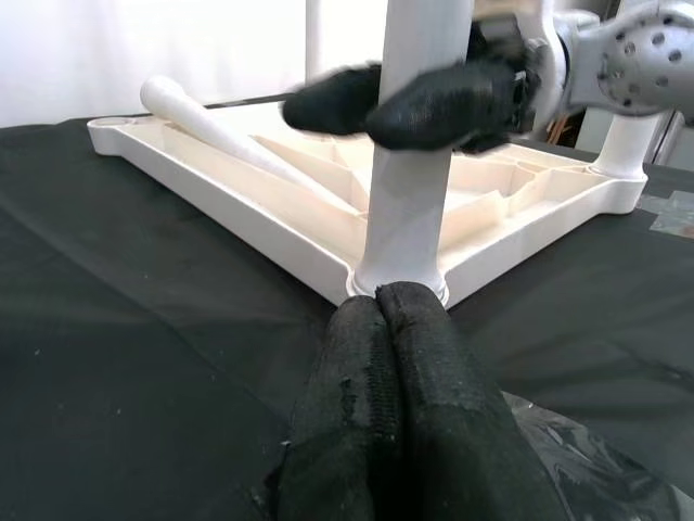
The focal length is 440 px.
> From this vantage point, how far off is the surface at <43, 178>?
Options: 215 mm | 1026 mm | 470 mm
470 mm
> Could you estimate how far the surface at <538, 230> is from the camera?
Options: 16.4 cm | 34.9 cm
34.9 cm
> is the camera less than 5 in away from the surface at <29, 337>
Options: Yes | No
No
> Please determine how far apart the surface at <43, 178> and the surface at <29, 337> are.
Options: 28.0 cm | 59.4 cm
28.0 cm
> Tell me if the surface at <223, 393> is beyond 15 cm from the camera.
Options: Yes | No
Yes
